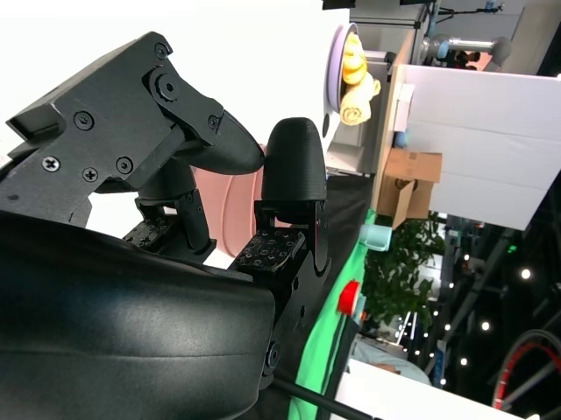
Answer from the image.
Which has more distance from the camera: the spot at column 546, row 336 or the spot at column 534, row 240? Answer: the spot at column 534, row 240
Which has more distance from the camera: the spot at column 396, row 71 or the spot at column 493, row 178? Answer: the spot at column 493, row 178
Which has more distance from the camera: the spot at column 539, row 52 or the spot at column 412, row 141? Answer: the spot at column 539, row 52
